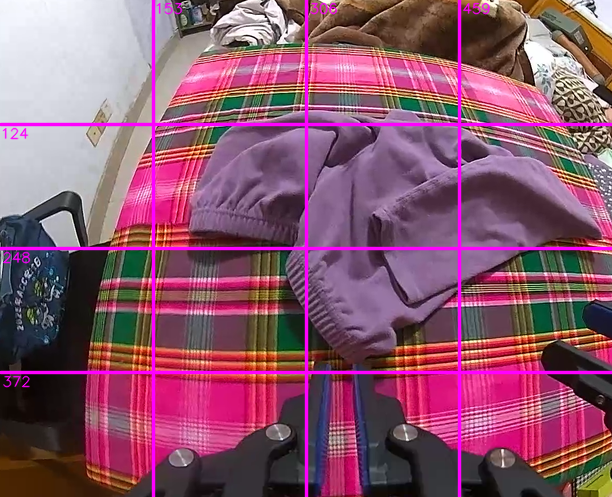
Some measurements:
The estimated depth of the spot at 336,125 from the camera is 0.308 m.
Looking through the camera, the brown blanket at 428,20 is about 0.700 m away.
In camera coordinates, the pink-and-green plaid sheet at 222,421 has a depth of 0.253 m.
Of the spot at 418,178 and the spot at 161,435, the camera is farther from the spot at 418,178.
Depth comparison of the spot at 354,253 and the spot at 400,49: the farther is the spot at 400,49.
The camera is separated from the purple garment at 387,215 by 0.288 m.
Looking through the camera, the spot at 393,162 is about 0.306 m away.
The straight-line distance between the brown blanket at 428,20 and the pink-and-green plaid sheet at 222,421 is 1.036 m.
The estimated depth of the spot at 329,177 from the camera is 0.304 m.
